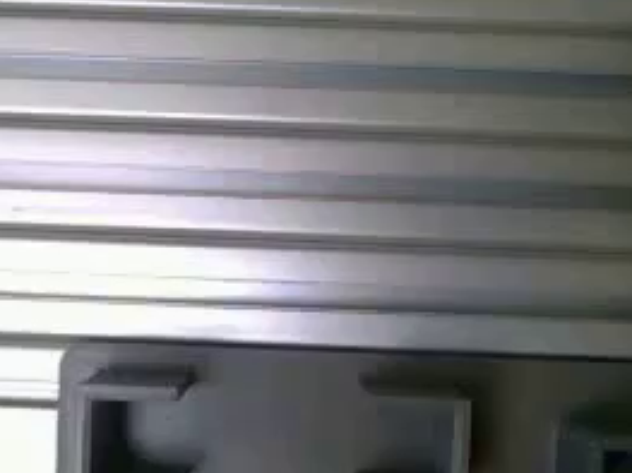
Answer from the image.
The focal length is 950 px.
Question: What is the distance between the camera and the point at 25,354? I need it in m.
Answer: Roughly 0.339 m.

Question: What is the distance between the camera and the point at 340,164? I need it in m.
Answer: Roughly 0.346 m.

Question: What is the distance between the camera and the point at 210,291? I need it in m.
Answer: Roughly 0.343 m.

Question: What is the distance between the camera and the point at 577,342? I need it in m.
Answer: Roughly 0.346 m.

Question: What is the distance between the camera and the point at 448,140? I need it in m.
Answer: Roughly 0.347 m.

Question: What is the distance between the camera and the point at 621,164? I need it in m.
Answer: Roughly 0.349 m.

